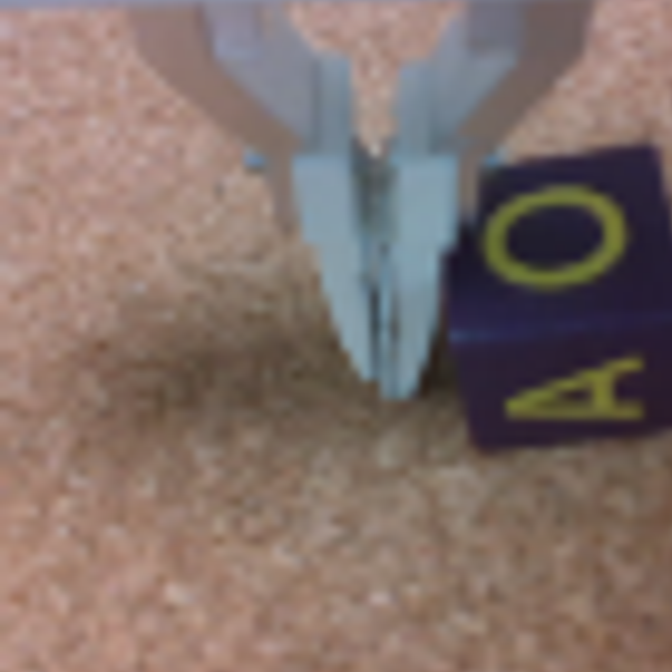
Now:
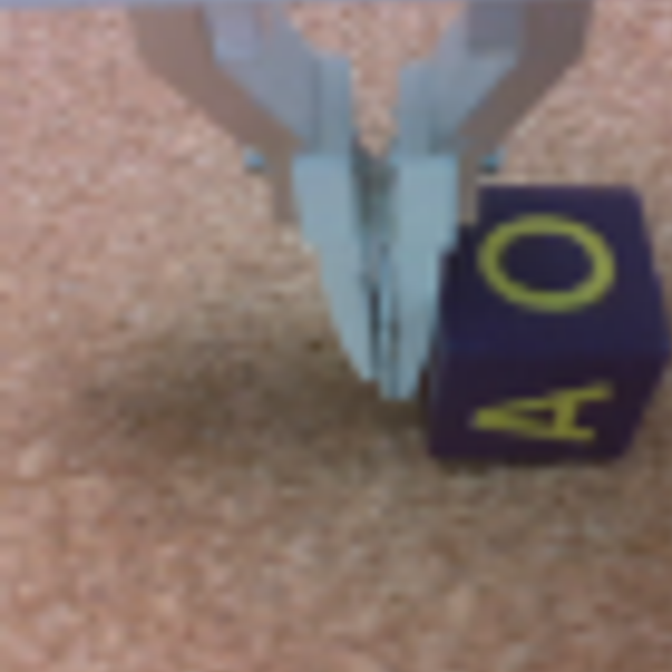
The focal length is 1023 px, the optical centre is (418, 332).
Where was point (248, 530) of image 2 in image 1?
[652, 529]
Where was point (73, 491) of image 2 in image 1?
[438, 488]
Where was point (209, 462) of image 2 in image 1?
[587, 453]
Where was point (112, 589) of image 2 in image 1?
[507, 596]
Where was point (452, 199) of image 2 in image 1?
moved
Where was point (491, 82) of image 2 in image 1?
moved
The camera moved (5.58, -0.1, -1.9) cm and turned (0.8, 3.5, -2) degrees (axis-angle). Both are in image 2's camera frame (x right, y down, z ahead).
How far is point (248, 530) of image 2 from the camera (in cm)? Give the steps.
Match in image 1: (652, 529)
Lens distortion: small
With the camera's turn undone = (652, 529) rotated by (-0.8, -3.5, 2) degrees = (580, 548)
Disparity in x = 580 − 248 = 332 px
Pixels from centre = 580 − 418 = 162 px
Depth = (focal length × move right − pixels from centre × move ahead) ÷ disparity = (1023 × 5.58 − 162 × (-1.9)) ÷ 332 = (5708.34 − (-307.8)) ÷ 332 = 6016.14 ÷ 332 = 18.1 cm
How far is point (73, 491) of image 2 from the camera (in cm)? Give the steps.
Match in image 1: (438, 488)
Lens distortion: small
With the camera's turn undone = (438, 488) rotated by (-0.8, -3.5, 2) degrees = (370, 502)
Disparity in x = 370 − 73 = 297 px
Pixels from centre = 370 − 418 = -48 px
Depth = (focal length × move right − pixels from centre × move ahead) ÷ disparity = (1023 × 5.58 − (-48) × (-1.9)) ÷ 297 = (5708.34 − 91.2) ÷ 297 = 5617.14 ÷ 297 = 18.9 cm
